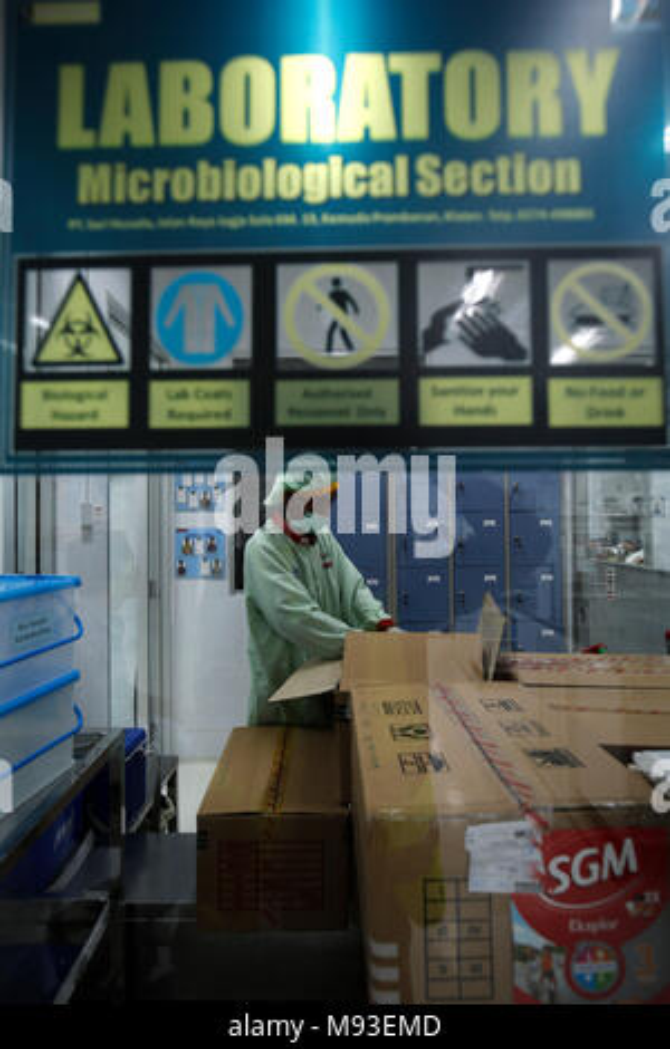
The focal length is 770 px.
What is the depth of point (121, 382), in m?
1.621
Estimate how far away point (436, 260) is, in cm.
164.0
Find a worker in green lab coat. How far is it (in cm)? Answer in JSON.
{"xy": [300, 597], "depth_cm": 261.0}
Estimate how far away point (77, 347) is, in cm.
163.4
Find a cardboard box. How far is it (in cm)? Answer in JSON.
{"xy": [275, 833], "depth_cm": 188.8}
